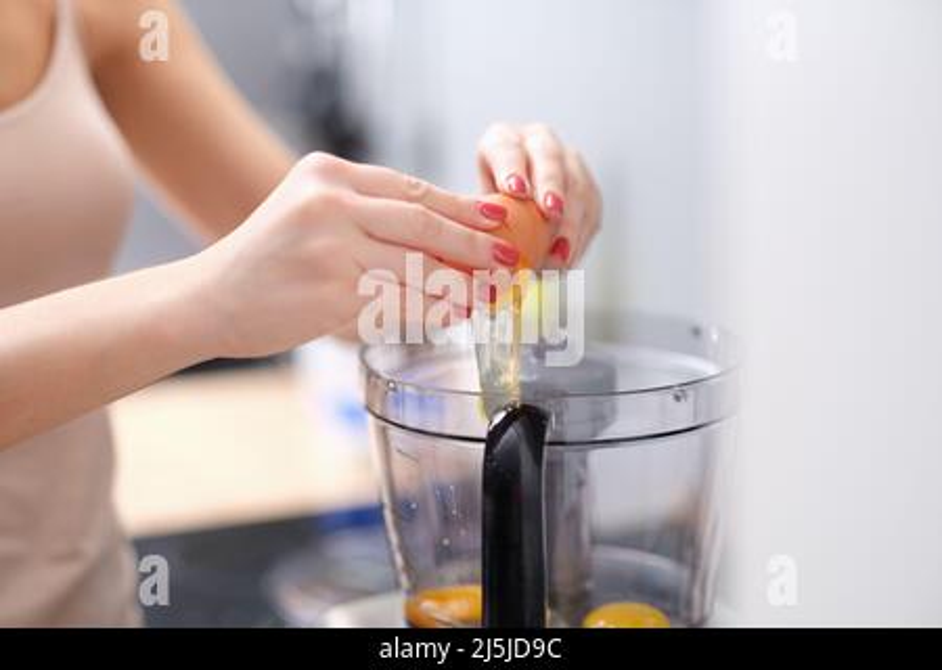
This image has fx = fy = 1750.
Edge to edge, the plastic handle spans 1.1 inches.
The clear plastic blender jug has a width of 7.2 inches.
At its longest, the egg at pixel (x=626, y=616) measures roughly 1.8 inches.
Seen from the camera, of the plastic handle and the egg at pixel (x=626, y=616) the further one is the egg.
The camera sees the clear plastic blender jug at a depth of 36.9 inches.
